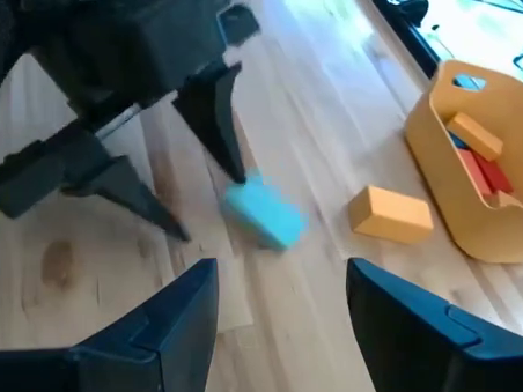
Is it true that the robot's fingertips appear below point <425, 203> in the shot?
yes
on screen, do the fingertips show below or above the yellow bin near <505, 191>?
below
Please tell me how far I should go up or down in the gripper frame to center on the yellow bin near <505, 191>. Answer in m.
0.067 m down
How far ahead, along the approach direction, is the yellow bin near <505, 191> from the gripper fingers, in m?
0.288 m
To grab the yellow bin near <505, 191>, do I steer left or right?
right
